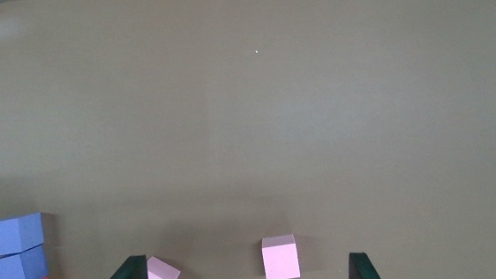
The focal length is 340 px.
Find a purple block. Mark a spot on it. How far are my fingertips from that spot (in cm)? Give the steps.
Where the fingertips would meet: at (248, 259), depth ≈ 16.4 cm
Purple block: at (278, 249), depth ≈ 59.7 cm
Ahead = object depth - fingertip depth = 59.7 - 16.4 = 43.3 cm
Right of the fingertips ≈ 2.3 cm
Down from the fingertips ≈ 13.9 cm
Total distance = sqrt(ahead^2 + right^2 + down^2) = sqrt(43.3^2 + 2.3^2 + 13.9^2) = 45.5 cm
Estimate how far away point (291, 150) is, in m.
0.662
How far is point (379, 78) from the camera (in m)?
0.663
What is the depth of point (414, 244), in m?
0.654
